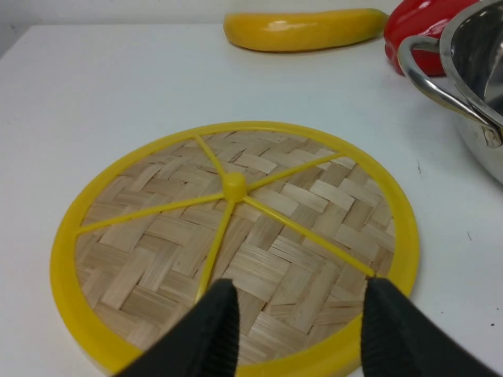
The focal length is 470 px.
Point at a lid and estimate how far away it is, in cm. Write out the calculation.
Pixel: (247, 202)
Edge pixels: (54, 248), (417, 248)
Apparent size = 417 - 54 = 363 px
Actual size ~ 21.3 cm
Depth = focal length * actual size / apparent size = 470 * 21.3 / 363 = 27.6 cm
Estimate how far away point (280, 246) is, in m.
0.264
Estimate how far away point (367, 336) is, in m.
0.111
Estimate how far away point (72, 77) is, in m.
0.454
